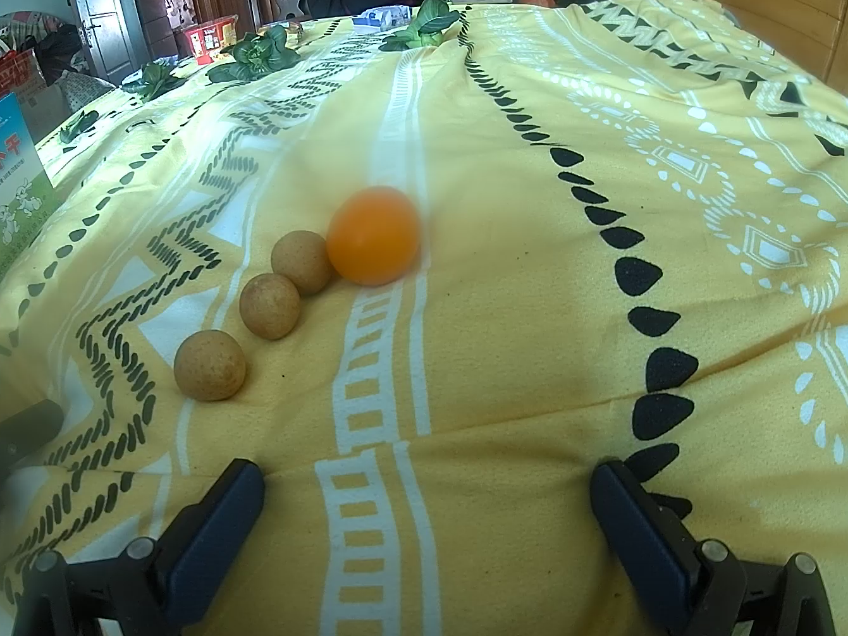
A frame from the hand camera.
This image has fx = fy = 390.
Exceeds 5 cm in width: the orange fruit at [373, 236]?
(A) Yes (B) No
(B)

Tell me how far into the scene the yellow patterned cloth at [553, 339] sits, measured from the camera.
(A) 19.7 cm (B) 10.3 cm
(B)

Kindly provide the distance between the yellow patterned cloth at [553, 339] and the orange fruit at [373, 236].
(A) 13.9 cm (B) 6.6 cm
(B)

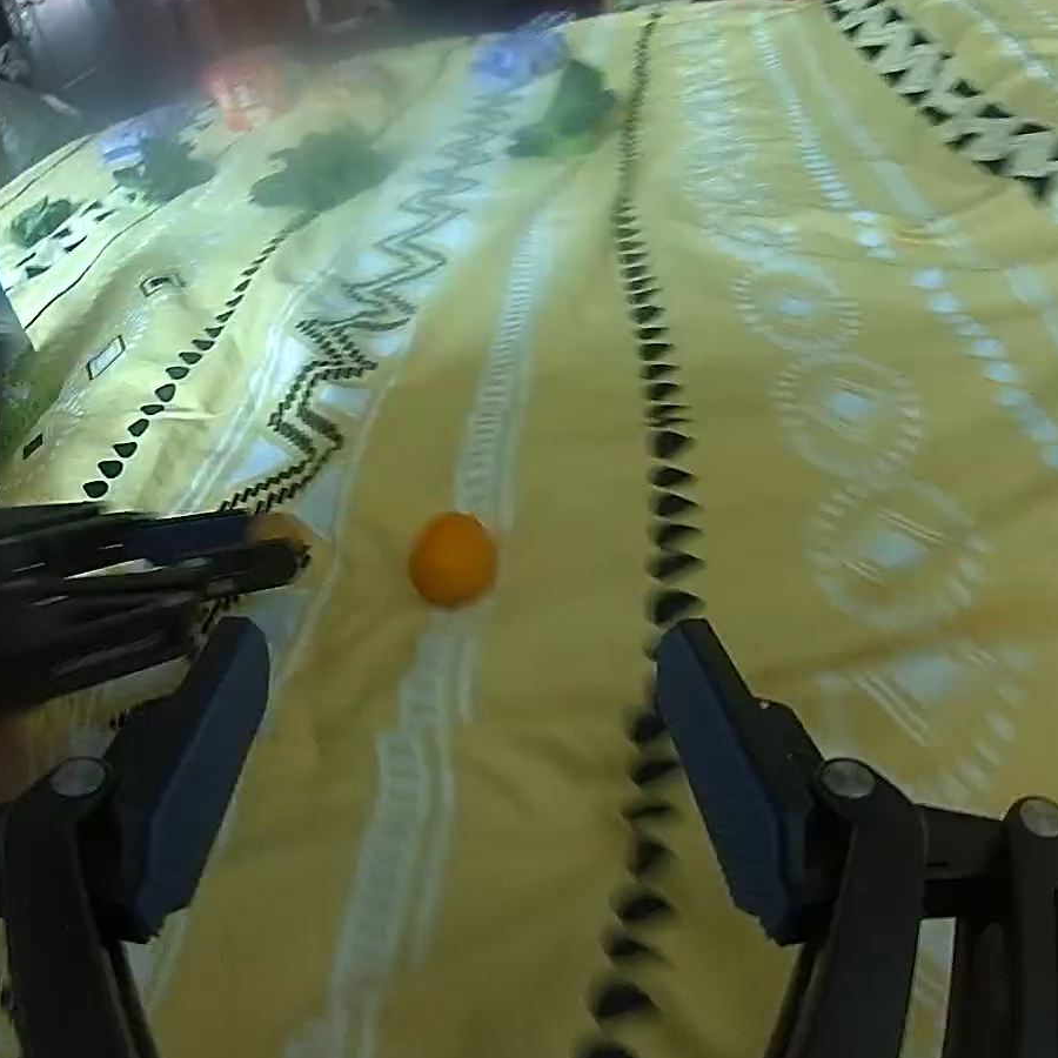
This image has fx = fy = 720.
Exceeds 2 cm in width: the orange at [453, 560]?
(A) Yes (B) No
(A)

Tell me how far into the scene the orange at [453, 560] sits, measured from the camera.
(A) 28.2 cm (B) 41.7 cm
(A)

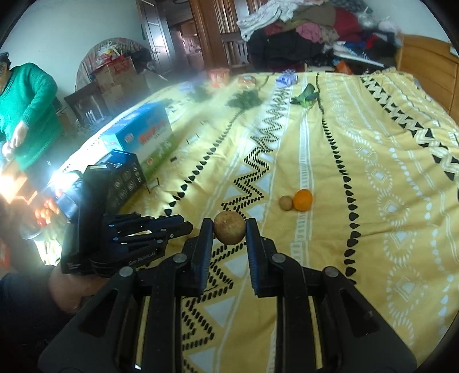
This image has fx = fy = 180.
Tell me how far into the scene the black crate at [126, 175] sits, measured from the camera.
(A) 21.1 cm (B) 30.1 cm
(B)

